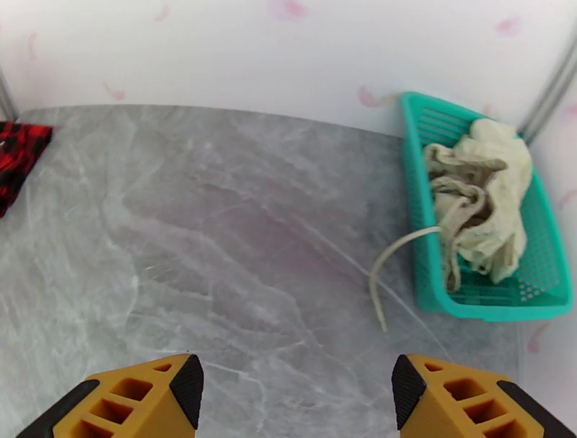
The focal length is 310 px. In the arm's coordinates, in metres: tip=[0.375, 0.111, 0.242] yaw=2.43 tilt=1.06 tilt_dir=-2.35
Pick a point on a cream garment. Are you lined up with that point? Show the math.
Cream garment: pixel (479, 176)
Going straight down, the gripper lands at: (275, 387)
Gap right in the picture: about 0.244 m
Gap up in the picture: about 0.215 m
Picture right, in the arm's axes = (cos(yaw), sin(yaw)) = (cos(2.43), sin(2.43)) = (-0.757, 0.653)
Picture up, in the arm's axes = (-sin(yaw), cos(yaw)) = (-0.653, -0.757)
Move = gap right * picture right + gap up * picture up = 0.244 * (-0.757, 0.653) + 0.215 * (-0.653, -0.757) = (-0.325, -0.003) m
Goal = tip + move = (0.375, 0.111) + (-0.325, -0.003) = (0.050, 0.108) m
Distance to move = sqrt((-0.325)^2 + (-0.003)^2) = 0.325 m
Lined up (within 0.02 m)? 0.325 >= 0.02, so no
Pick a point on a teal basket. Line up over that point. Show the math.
Teal basket: pixel (537, 292)
Going straight down, the gripper lands at: (275, 387)
Gap right in the picture: about 0.378 m
Gap up in the picture: about 0.078 m
Picture right, in the arm's axes = (cos(yaw), sin(yaw)) = (cos(2.43), sin(2.43)) = (-0.757, 0.653)
Picture up, in the arm's axes = (-sin(yaw), cos(yaw)) = (-0.653, -0.757)
Move = gap right * picture right + gap up * picture up = 0.378 * (-0.757, 0.653) + 0.078 * (-0.653, -0.757) = (-0.337, 0.188) m
Goal = tip + move = (0.375, 0.111) + (-0.337, 0.188) = (0.038, 0.299) m
Distance to move = sqrt((-0.337)^2 + 0.188^2) = 0.386 m
Lined up before the move (within 0.02 m)? 0.386 >= 0.02, so no
